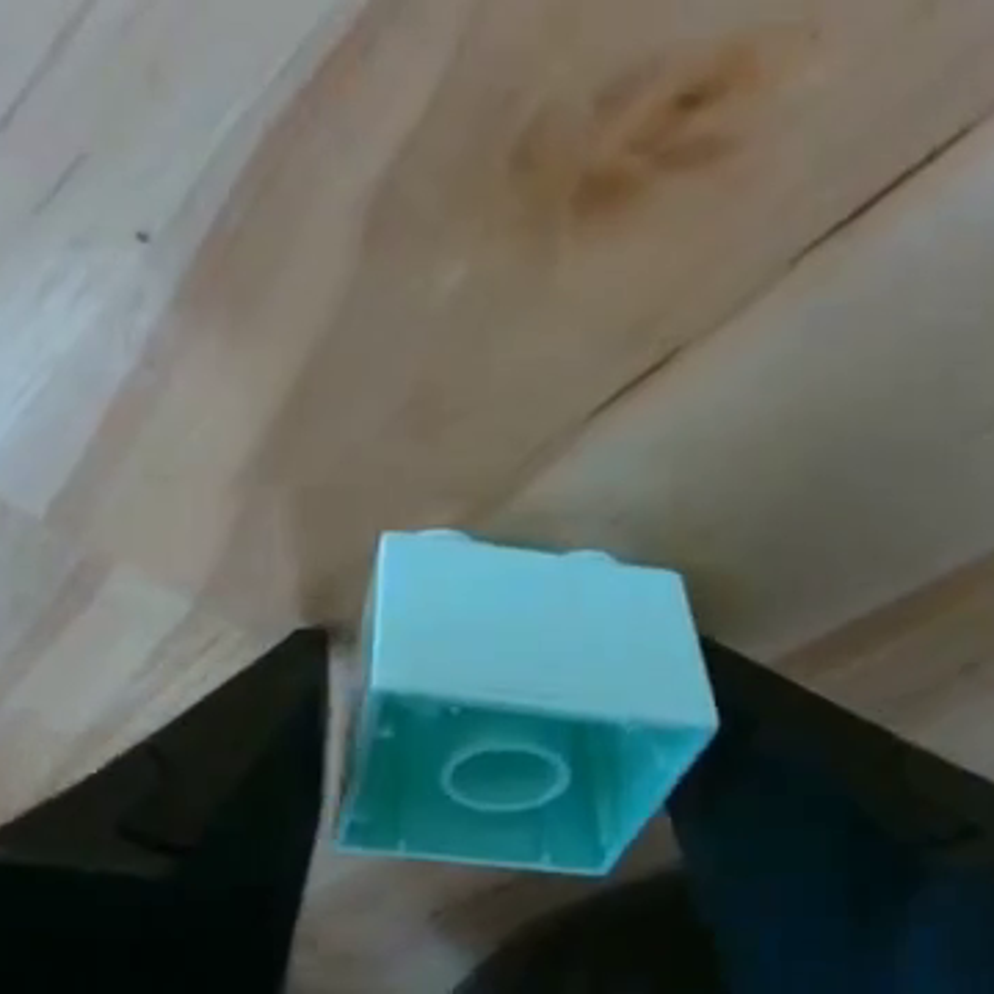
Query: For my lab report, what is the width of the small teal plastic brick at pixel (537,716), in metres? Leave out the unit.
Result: 0.032
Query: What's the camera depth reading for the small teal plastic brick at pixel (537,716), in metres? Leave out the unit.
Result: 0.084
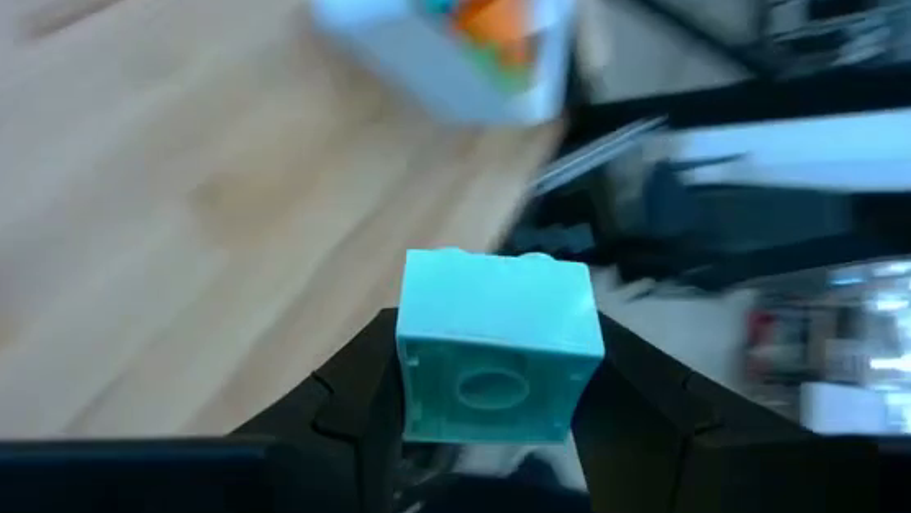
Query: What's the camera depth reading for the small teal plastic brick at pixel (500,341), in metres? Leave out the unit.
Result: 0.079
